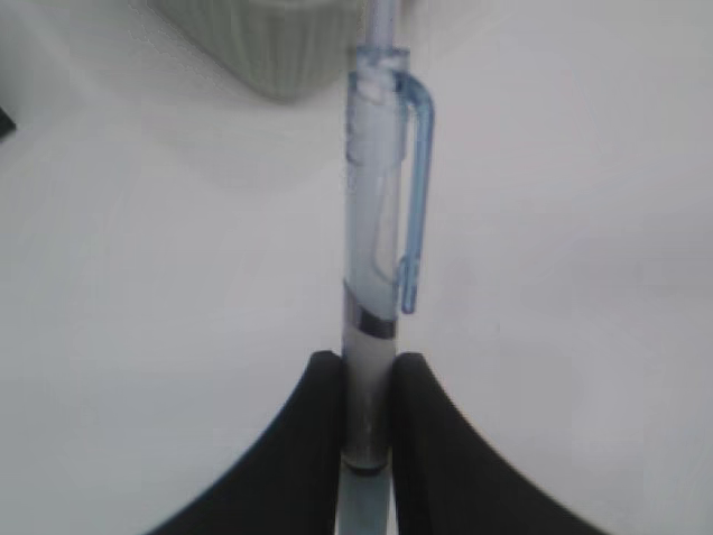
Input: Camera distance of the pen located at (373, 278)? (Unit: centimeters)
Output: 10.7 cm.
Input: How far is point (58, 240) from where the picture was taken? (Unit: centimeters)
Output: 26.1 cm.
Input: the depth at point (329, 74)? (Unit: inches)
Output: 11.7 in.
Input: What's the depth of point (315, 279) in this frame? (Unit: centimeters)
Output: 27.5 cm.
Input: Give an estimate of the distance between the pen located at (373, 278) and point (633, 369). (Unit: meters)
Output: 0.233 m.
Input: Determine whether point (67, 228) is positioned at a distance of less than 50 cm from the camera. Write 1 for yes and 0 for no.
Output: 1
